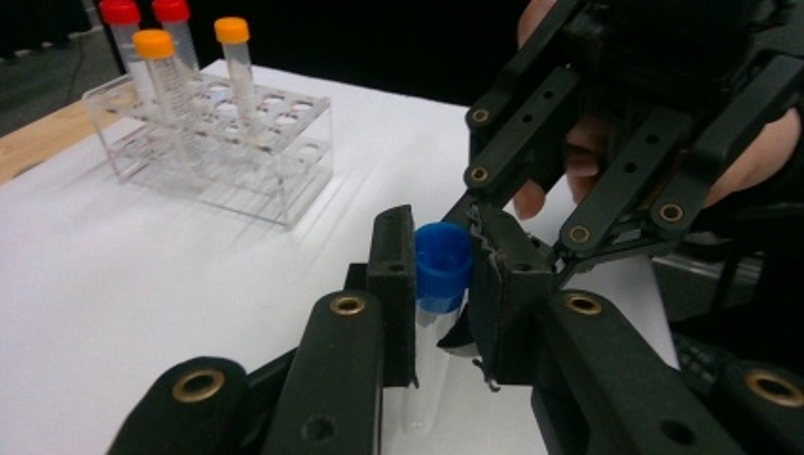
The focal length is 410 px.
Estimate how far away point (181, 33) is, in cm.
29.3
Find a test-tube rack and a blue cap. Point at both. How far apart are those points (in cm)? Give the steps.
Test-tube rack: at (260, 177), depth ≈ 32.1 cm
Blue cap: at (442, 241), depth ≈ 9.9 cm
Difference across the image ≈ 12.7 cm
Depth difference = 32.1 − 9.9 = 22.2 cm
Straight-line distance = √(difference across the image² + depth difference²) = √(12.7² + 22.2²) = 25.6 cm
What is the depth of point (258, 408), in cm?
6.3
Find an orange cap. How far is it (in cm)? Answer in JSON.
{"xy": [230, 25], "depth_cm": 27.8}
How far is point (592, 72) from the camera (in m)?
0.133
